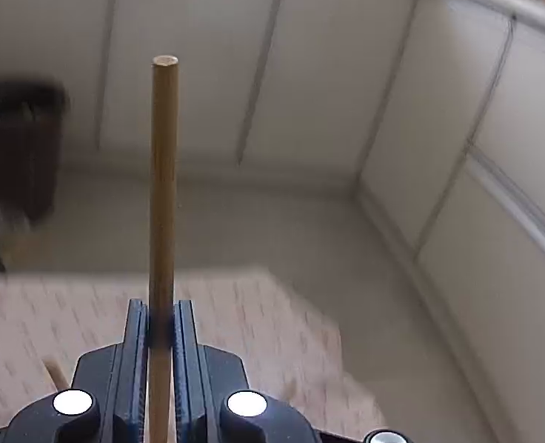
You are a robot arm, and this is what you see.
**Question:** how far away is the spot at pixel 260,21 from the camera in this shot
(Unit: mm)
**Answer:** The estimated depth of the spot at pixel 260,21 from the camera is 1075 millimetres.

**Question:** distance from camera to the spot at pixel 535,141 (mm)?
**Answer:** The image puts the spot at pixel 535,141 at a depth of 807 millimetres.

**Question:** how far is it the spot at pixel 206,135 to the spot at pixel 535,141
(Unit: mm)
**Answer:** As the crow flies, the spot at pixel 206,135 to the spot at pixel 535,141 is 844 millimetres.

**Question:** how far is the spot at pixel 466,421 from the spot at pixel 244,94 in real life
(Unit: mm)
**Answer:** distance from the spot at pixel 244,94 to the spot at pixel 466,421 is roughly 975 millimetres

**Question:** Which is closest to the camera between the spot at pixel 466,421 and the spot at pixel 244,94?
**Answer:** Between the spot at pixel 466,421 and the spot at pixel 244,94, the one that comes first in depth is the spot at pixel 466,421.

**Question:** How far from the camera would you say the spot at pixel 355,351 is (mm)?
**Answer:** The distance from the camera to the spot at pixel 355,351 comes out to 965 millimetres.

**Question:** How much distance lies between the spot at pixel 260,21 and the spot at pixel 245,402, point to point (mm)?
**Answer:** A string stretched from the spot at pixel 260,21 to the spot at pixel 245,402 would measure 1128 millimetres.

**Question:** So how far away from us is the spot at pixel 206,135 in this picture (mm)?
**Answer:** The spot at pixel 206,135 sits 1232 millimetres from the camera.

